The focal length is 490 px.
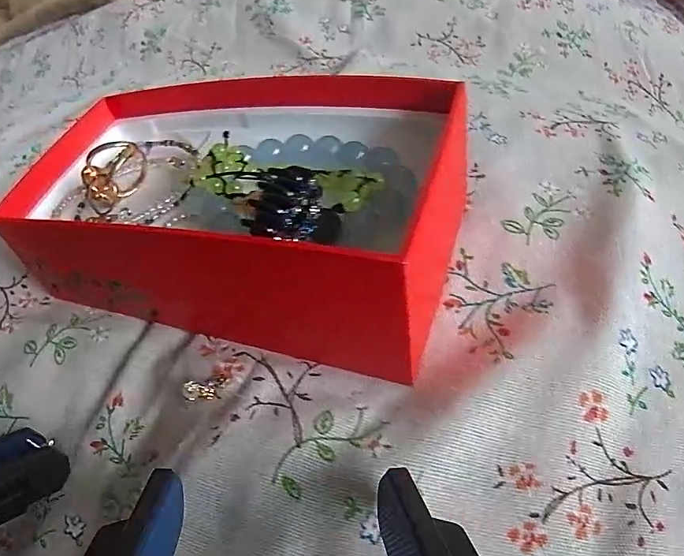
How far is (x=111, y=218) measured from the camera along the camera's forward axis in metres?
0.178

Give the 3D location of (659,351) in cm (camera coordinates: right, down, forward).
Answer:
(11.5, 2.1, 14.6)

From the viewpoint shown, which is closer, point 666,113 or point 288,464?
point 288,464

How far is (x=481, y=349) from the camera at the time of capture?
0.505ft

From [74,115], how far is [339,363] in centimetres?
34.8

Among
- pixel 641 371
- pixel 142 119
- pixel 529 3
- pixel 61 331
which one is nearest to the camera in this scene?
pixel 641 371

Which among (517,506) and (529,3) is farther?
(529,3)

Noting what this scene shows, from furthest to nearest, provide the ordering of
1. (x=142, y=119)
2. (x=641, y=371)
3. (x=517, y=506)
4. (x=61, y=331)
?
(x=142, y=119)
(x=61, y=331)
(x=641, y=371)
(x=517, y=506)

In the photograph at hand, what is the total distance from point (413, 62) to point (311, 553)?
33.7 centimetres

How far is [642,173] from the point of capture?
20.7cm

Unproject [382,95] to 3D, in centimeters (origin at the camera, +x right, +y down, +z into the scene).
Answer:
(1.7, -6.9, 17.5)

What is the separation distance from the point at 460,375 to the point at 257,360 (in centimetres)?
6.8

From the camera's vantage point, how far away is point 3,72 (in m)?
0.501

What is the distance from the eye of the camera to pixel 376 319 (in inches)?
5.04

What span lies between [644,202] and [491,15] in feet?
0.779

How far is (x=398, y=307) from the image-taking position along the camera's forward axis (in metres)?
0.121

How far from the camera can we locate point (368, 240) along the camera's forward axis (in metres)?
0.135

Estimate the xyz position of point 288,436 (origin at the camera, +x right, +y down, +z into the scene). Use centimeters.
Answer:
(-1.6, 4.7, 13.8)

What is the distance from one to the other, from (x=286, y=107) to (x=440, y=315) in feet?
0.342

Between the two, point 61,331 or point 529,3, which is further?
point 529,3

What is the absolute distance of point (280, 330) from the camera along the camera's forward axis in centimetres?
15.2

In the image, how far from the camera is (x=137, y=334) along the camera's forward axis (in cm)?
18.4

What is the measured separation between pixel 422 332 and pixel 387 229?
0.114ft
